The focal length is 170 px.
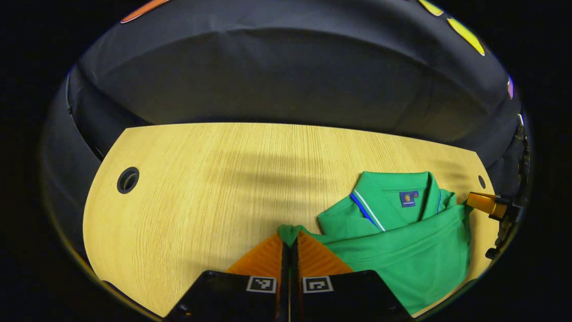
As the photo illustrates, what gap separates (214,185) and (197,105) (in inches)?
6.41

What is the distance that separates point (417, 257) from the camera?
11.7 cm

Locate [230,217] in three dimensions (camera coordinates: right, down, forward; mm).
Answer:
(-59, 67, 158)

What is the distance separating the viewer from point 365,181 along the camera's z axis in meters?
0.19

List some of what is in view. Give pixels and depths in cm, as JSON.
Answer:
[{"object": "green polo shirt", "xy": [408, 250], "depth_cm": 12.4}]

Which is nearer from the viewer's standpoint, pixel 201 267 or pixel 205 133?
pixel 201 267

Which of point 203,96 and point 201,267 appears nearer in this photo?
point 201,267

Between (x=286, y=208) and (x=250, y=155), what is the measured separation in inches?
3.61

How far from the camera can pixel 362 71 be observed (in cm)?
18.2

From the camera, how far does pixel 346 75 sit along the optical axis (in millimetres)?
191

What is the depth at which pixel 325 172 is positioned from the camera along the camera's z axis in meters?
0.20

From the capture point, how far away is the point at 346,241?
140 millimetres

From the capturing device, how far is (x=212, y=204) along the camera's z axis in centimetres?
16.6

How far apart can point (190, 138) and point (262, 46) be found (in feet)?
0.61

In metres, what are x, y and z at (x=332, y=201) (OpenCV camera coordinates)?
(0.052, 0.052, 0.176)

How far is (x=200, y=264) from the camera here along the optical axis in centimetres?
12.0

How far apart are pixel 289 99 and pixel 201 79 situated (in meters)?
0.14
